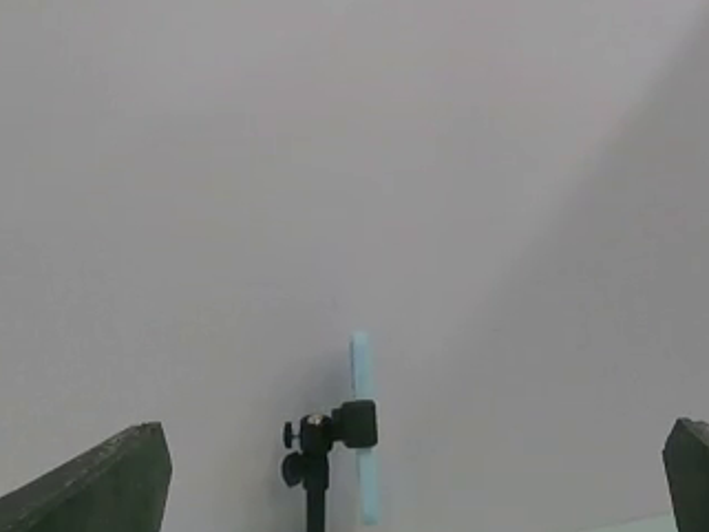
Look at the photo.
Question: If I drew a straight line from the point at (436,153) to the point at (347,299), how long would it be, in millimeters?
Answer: ~150 millimeters

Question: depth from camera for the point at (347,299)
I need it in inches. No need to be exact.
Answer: ~30 inches

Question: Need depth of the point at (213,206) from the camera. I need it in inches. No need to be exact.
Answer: ~28 inches

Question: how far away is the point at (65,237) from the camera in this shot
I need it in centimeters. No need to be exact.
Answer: ~69 centimeters

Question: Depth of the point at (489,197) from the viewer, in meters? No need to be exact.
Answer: ~0.78 meters

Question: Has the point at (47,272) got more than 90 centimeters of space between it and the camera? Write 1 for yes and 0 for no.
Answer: 0

